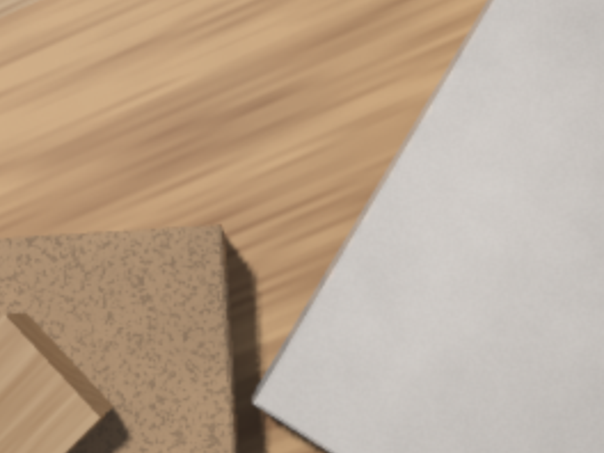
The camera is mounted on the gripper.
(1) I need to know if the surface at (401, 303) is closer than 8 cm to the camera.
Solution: Nope.
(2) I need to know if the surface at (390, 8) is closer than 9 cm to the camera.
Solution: Nope.
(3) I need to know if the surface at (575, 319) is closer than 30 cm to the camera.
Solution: Yep.
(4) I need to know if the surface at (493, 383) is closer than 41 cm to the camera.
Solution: Yep.
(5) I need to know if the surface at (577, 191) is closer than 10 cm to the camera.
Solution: Nope.
